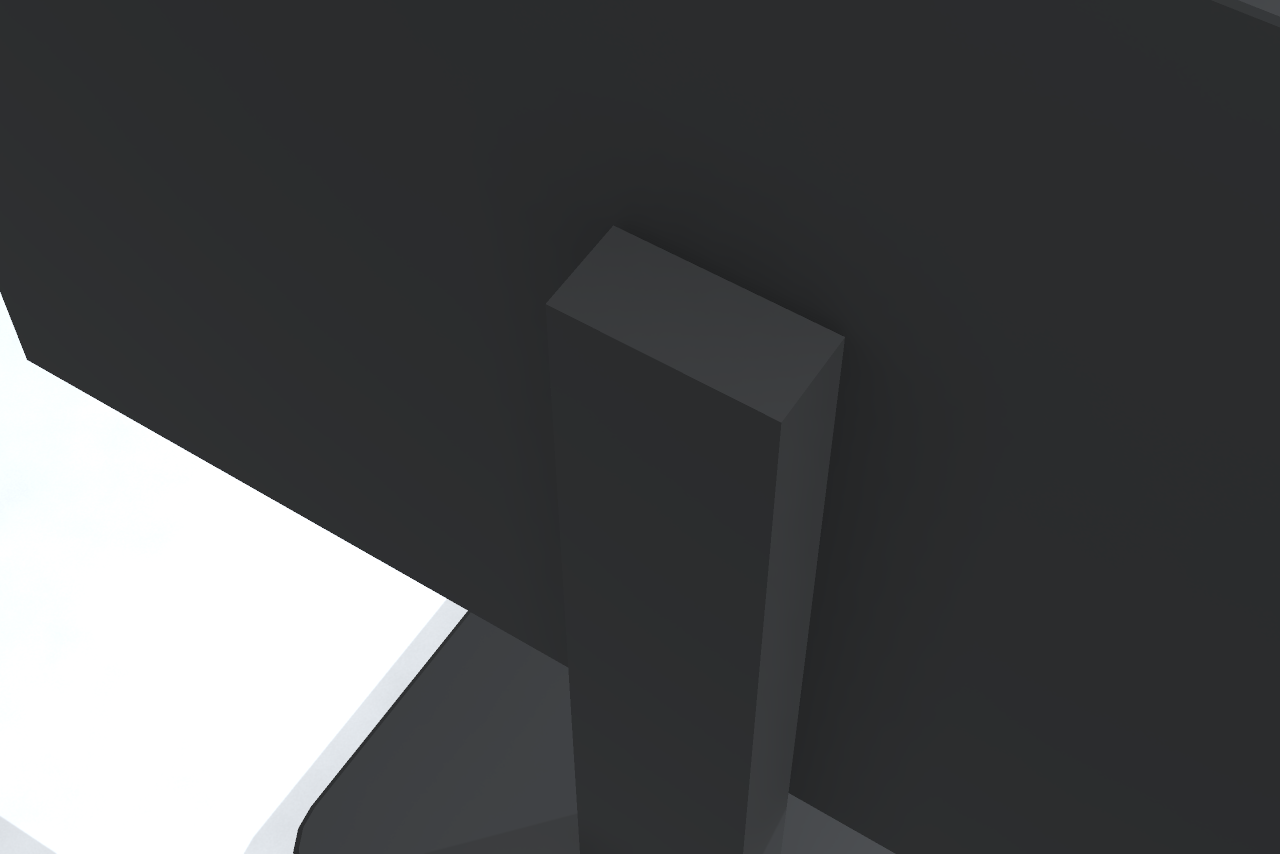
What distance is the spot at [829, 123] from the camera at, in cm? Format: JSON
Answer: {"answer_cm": 37.0}
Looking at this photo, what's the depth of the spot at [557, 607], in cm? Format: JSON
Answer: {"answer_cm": 57.7}
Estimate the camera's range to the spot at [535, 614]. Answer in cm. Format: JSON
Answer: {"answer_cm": 58.9}
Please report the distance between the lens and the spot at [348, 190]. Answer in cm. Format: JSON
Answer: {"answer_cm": 48.1}
